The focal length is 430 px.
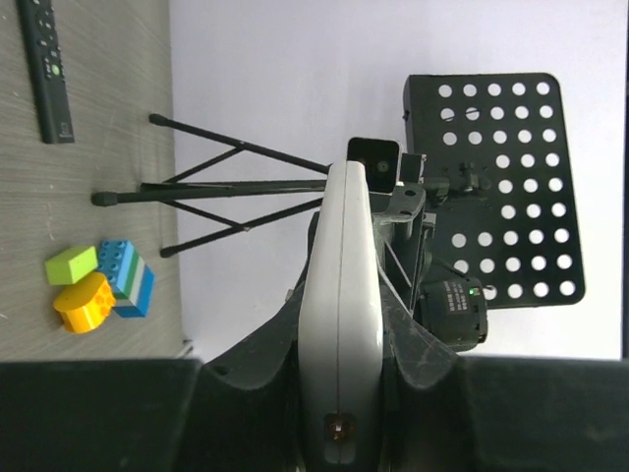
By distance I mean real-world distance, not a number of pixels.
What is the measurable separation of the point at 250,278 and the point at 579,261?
0.601 m

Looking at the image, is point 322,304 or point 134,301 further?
point 134,301

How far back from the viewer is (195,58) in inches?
32.84

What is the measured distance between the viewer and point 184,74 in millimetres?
835

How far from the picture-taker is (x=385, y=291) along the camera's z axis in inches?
4.98

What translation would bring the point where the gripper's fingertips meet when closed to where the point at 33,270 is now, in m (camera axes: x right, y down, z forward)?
(-0.275, 0.015, 0.275)

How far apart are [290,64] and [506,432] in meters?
0.887

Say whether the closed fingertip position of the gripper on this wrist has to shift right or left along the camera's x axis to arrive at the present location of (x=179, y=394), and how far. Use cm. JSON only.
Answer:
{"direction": "left", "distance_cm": 2.2}

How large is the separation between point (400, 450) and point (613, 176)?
3.276 feet

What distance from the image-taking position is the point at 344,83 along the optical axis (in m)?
0.849

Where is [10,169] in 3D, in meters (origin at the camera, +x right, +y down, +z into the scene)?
(-0.269, -0.059, 0.397)

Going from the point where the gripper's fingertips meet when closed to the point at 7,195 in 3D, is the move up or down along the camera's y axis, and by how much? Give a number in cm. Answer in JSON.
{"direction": "up", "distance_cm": 5.4}

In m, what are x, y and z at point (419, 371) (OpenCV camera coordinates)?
(0.018, 0.023, 0.070)

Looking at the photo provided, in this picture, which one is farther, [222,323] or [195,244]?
[222,323]

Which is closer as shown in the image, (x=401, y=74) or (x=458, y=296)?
(x=458, y=296)

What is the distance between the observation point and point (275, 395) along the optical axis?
7.3 centimetres

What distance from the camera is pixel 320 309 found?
0.085 meters

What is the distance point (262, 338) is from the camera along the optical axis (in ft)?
0.307

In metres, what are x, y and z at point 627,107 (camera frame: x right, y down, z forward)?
(1.834, -0.753, 2.321)

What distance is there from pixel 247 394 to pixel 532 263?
2.318 ft

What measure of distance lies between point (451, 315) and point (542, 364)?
306mm

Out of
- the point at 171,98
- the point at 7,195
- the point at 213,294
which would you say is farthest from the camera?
the point at 213,294

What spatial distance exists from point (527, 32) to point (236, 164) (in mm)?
645

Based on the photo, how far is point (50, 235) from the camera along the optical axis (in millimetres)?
450

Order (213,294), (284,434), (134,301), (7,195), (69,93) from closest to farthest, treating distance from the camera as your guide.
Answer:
(284,434), (7,195), (69,93), (134,301), (213,294)

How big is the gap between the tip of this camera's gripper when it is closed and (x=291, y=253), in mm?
721

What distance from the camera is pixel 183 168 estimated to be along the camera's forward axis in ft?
2.767
